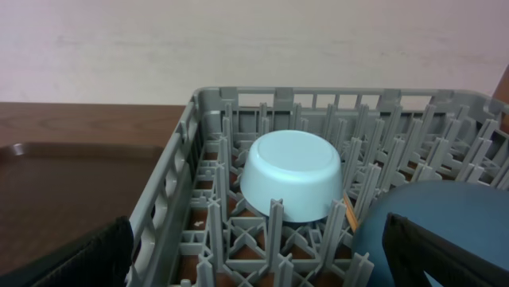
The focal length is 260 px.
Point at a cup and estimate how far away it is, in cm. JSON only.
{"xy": [294, 175], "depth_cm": 24.3}
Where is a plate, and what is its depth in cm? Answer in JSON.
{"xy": [453, 209], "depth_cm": 20.6}
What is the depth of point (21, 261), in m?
0.262
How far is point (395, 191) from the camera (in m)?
0.241
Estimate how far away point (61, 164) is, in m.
0.405
